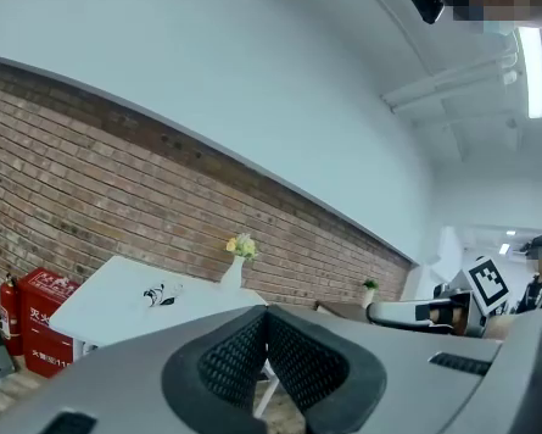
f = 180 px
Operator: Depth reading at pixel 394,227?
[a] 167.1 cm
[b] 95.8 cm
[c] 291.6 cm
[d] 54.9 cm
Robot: a
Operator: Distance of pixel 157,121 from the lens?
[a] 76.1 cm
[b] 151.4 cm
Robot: a
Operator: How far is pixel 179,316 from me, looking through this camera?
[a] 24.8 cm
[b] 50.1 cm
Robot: b
